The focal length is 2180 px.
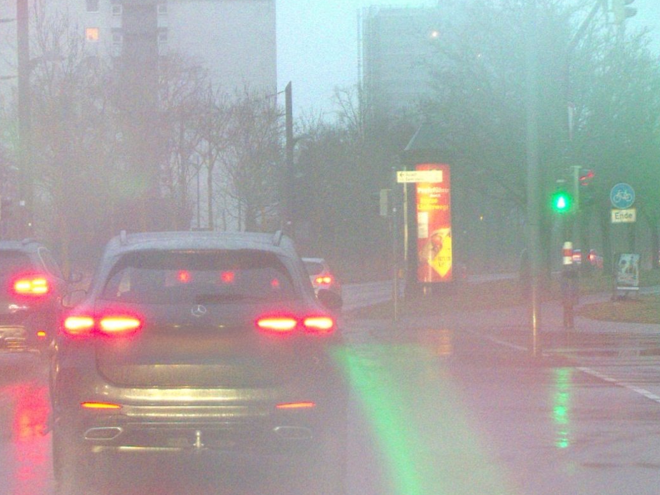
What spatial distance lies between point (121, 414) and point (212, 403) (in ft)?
1.73

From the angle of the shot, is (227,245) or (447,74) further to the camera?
(447,74)

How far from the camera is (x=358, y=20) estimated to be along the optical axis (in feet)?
159

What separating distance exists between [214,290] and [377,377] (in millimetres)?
1076

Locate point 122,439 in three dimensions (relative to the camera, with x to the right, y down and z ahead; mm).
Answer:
(-1210, 1114, 12668)

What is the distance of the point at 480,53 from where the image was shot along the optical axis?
1907 inches

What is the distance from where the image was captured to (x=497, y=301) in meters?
12.7

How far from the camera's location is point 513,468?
12635 mm

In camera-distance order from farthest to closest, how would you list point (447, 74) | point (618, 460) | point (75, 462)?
point (447, 74) > point (75, 462) > point (618, 460)

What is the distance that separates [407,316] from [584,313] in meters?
1.89

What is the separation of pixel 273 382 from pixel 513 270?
5.06 ft

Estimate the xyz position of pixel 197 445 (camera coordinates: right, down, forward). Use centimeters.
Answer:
(-77, 115, 1265)

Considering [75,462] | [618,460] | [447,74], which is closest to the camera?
[618,460]

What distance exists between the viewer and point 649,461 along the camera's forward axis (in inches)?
428

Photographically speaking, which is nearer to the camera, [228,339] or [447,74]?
[228,339]

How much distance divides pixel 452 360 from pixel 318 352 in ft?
2.56

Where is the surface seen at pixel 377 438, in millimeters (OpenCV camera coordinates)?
(277, 1102, 12695)

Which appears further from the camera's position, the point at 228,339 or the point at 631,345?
the point at 228,339

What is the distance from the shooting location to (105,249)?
41.4ft

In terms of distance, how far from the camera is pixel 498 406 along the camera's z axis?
12662 mm

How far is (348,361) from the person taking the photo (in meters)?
12.7

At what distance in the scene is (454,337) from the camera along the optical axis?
12714 mm

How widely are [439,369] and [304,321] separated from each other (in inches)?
32.9
